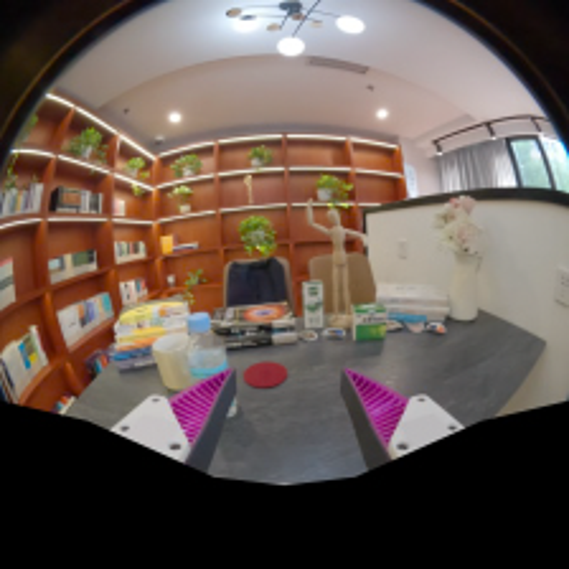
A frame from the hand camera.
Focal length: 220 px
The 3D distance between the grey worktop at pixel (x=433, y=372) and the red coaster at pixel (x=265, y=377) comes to 0.34 metres.
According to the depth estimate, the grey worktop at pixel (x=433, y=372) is 0.34 metres from the camera.
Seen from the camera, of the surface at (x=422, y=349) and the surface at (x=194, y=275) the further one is the surface at (x=194, y=275).
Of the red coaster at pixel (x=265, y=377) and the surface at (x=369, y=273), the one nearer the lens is the red coaster at pixel (x=265, y=377).
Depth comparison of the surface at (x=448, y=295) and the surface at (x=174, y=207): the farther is the surface at (x=174, y=207).
